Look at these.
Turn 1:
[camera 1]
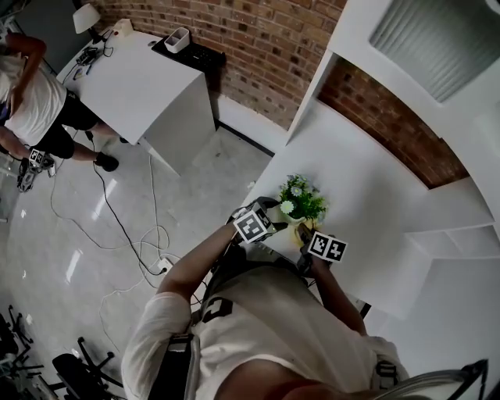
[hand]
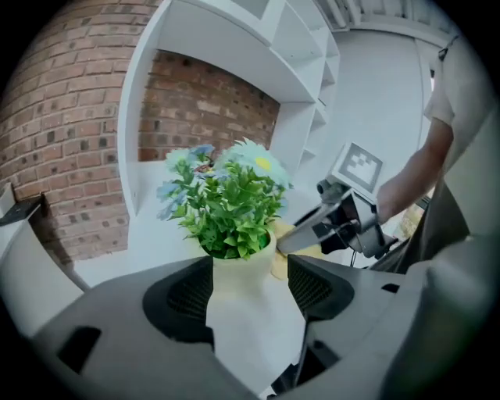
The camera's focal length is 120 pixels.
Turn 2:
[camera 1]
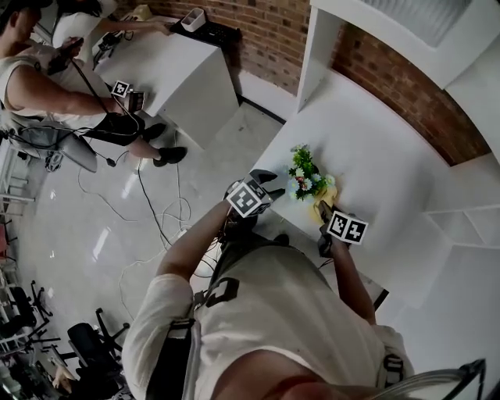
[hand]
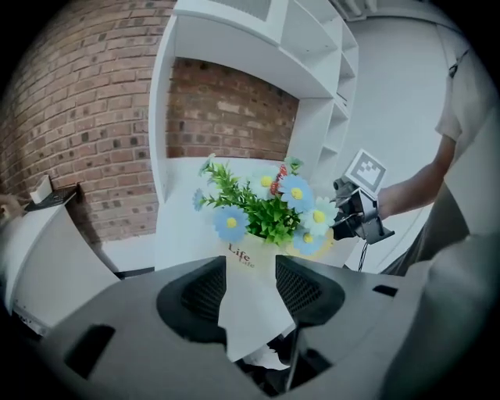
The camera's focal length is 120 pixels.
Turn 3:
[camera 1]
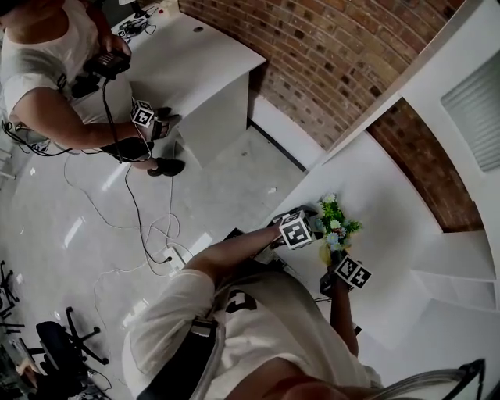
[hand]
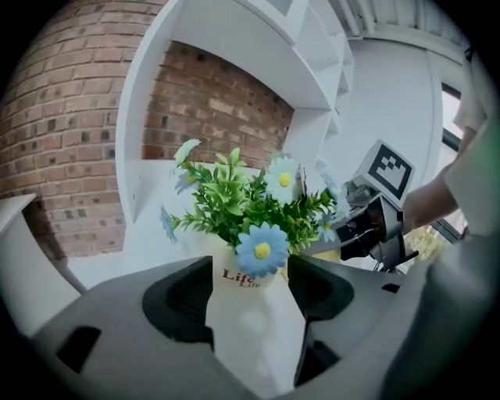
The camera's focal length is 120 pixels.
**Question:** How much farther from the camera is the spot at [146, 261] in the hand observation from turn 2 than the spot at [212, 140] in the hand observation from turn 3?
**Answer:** 13.2 cm

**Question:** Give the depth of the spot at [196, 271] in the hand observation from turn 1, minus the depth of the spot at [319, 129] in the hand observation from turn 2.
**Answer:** -47.2 cm

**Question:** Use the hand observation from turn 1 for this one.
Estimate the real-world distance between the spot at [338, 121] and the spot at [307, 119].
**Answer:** 32.1 cm

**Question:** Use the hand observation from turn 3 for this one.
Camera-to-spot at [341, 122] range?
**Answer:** 60.7 cm

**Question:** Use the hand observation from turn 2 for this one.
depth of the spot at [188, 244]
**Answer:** 21.1 cm

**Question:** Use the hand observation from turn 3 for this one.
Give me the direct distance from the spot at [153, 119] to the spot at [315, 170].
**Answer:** 96.1 cm

